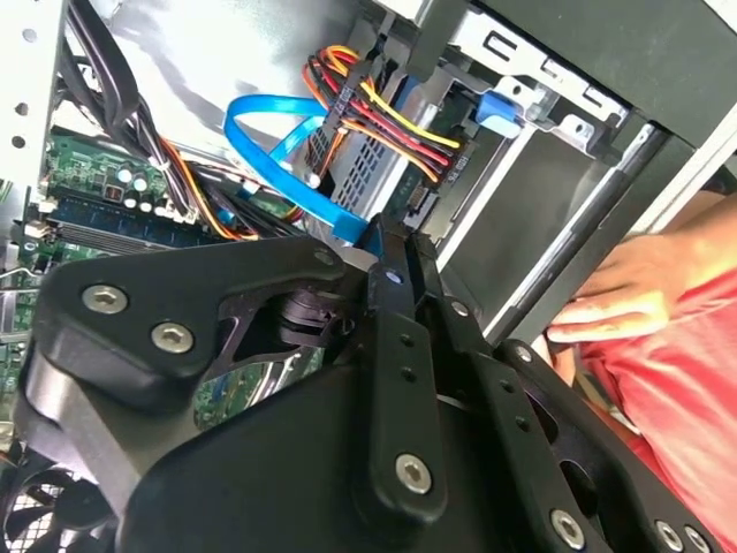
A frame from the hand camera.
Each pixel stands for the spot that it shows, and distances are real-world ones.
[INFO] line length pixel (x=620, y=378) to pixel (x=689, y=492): 163 mm
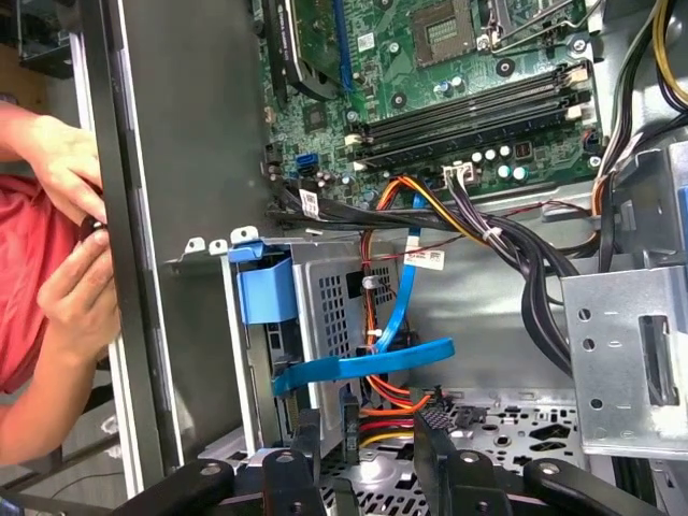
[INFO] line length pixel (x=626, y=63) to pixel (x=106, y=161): 302 mm
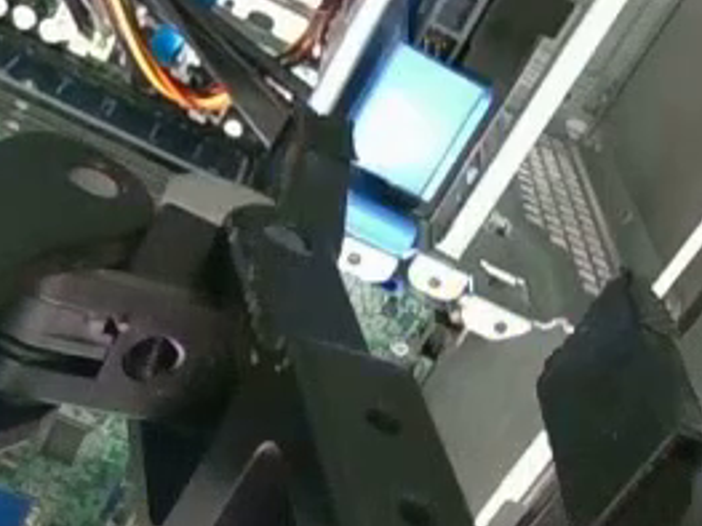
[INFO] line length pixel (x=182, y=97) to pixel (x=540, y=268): 132 mm
